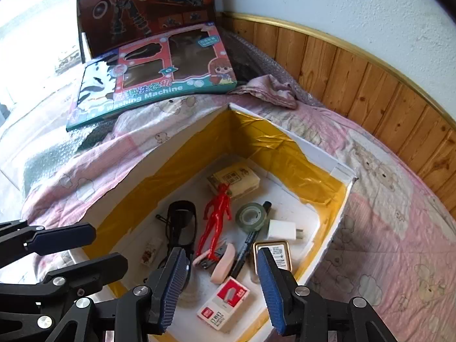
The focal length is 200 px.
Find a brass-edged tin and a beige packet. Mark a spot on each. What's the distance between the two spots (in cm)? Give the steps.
Brass-edged tin: at (282, 255), depth ≈ 23.8 cm
Beige packet: at (236, 178), depth ≈ 33.0 cm
Difference across the image ≈ 11.7 cm
Depth difference = 33.0 − 23.8 = 9.2 cm
Distance = √(difference across the image² + depth difference²) = √(11.7² + 9.2²) = 14.9 cm
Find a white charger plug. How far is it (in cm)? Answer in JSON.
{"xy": [283, 229], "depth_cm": 29.0}
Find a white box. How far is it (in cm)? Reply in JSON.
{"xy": [314, 261], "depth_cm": 17.0}
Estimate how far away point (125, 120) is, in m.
0.426
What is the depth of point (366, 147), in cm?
41.6
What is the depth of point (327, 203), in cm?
28.7
